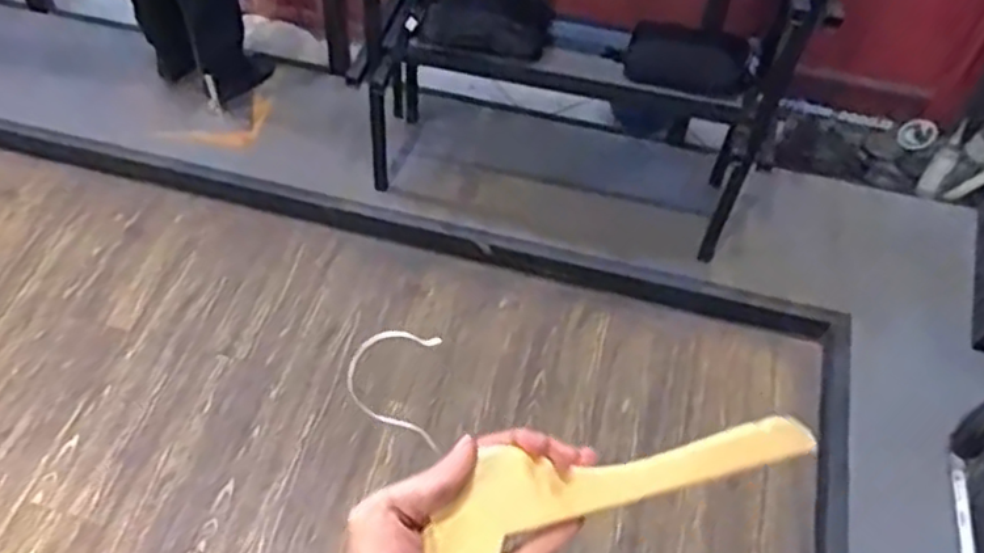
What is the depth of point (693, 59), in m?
1.667
